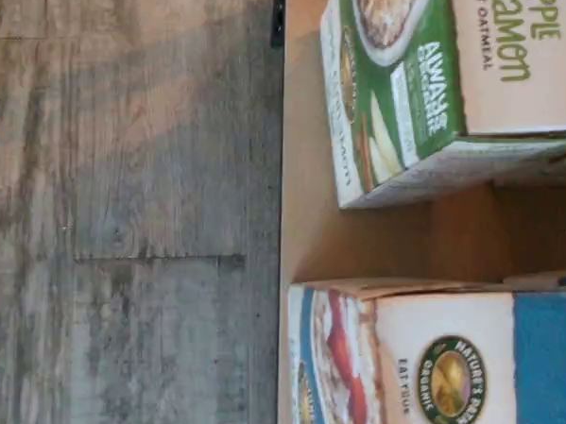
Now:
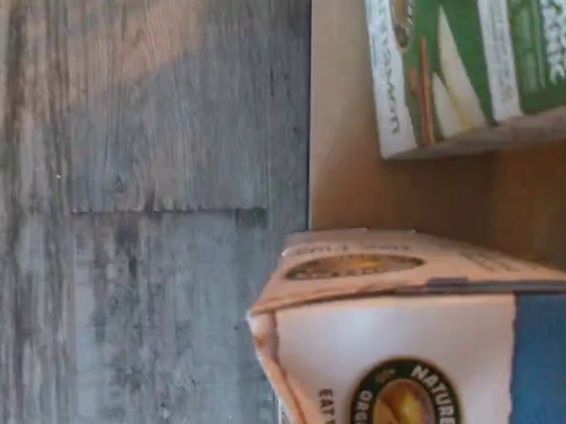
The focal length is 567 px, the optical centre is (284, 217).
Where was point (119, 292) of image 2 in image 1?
[112, 329]
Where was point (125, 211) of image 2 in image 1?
[121, 257]
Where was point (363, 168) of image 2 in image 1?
[325, 217]
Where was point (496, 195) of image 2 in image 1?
[433, 241]
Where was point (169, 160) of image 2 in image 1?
[162, 214]
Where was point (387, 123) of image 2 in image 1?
[343, 177]
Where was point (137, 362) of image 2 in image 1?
[126, 394]
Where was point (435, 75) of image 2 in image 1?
[370, 138]
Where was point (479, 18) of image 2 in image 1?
[393, 98]
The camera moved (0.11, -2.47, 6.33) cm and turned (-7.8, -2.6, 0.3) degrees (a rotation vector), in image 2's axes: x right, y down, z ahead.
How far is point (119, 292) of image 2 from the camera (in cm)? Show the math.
In image 1: (112, 329)
Lens distortion: small
Corrected for the turn = (112, 329) rotated by (7.8, 2.6, -0.3) degrees = (143, 250)
Disparity in y = 250 - 292 = -42 px
Pixels from centre = 250 - 217 = 33 px
Depth = (focal length * move down - pixels from centre * move ahead) / disparity = (567 * (-2.47) - 33 * 6.33) / (-42) = (-1400.49 - 208.89) / (-42) = -1609.38 / (-42) = 38.3 cm
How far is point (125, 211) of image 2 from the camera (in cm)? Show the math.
In image 1: (121, 257)
Lens distortion: small
Corrected for the turn = (121, 257) rotated by (7.8, 2.6, -0.3) degrees = (149, 180)
Disparity in y = 180 - 211 = -31 px
Pixels from centre = 180 - 217 = -37 px
Depth = (focal length * move down - pixels from centre * move ahead) / disparity = (567 * (-2.47) - (-37) * 6.33) / (-31) = (-1400.49 - (-234.21)) / (-31) = -1166.28 / (-31) = 37.6 cm
